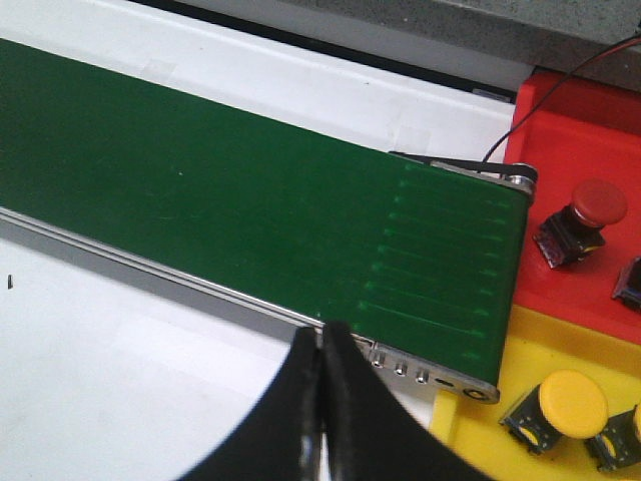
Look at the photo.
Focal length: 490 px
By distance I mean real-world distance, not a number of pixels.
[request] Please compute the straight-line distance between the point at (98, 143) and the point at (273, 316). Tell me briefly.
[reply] It comes to 19.7 cm.
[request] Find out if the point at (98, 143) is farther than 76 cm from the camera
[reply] No
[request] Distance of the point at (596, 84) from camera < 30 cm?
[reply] No
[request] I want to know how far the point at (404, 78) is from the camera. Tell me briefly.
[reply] Roughly 52.5 cm from the viewpoint.
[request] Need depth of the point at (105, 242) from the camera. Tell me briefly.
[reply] Its depth is about 34.1 cm.
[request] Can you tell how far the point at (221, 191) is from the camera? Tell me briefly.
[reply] It's about 36.4 cm away.
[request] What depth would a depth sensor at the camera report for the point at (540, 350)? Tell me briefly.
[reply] The point at (540, 350) sits about 37.5 cm away.
